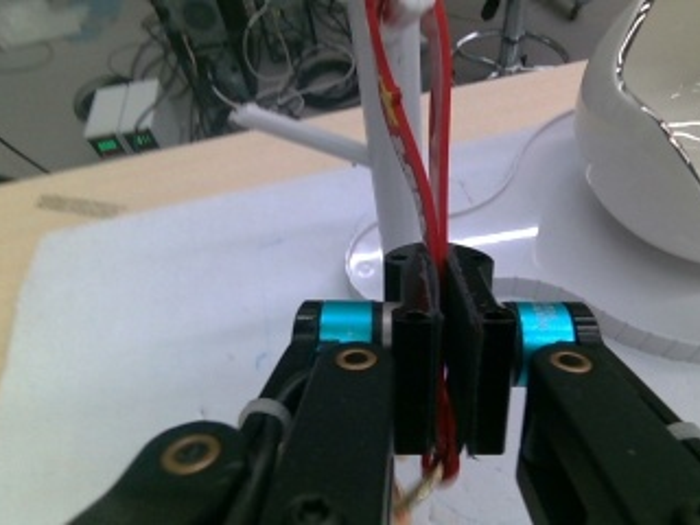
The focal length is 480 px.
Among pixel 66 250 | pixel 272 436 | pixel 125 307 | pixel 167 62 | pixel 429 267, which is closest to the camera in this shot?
pixel 272 436

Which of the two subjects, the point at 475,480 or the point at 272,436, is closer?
the point at 272,436

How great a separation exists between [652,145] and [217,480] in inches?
7.07

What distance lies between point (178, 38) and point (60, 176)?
3.603 ft

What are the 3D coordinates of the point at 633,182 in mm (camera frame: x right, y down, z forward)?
(112, -32, 178)

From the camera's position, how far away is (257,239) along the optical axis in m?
0.27

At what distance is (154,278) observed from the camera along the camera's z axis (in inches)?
10.43

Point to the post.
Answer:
(383, 132)

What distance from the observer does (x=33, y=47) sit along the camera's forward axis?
180.4cm

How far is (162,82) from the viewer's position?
1.56m

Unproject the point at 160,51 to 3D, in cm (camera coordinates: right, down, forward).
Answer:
(-64.8, -73.0, 168.7)

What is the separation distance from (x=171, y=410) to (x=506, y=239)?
0.18m

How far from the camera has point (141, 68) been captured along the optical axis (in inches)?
64.42

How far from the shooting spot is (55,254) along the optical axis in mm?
285

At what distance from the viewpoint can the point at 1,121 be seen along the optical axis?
156.2cm

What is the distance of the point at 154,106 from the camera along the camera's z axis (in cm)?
122.4

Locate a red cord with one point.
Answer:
[438,132]

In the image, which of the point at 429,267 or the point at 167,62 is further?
the point at 167,62

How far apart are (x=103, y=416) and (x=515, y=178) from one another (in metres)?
0.23
